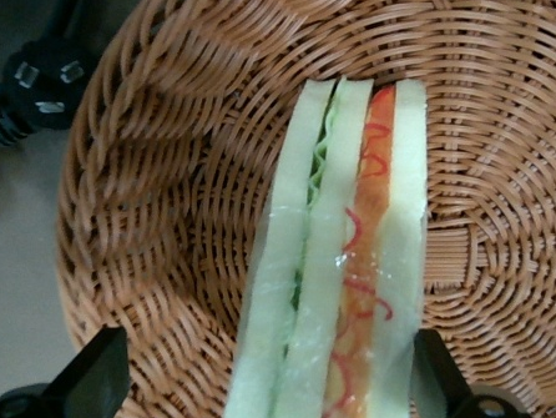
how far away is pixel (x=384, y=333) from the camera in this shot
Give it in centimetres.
approx. 14 cm
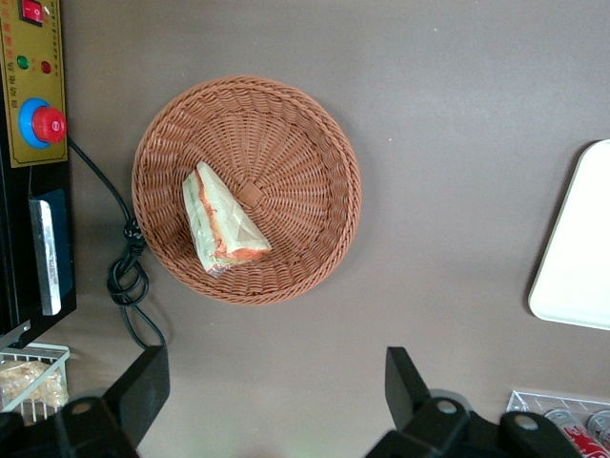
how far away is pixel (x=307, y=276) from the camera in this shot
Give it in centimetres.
approx. 50 cm
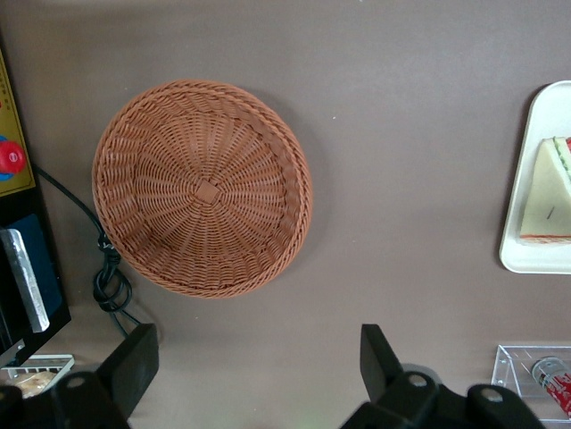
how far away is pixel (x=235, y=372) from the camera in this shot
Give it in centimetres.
approx. 61 cm
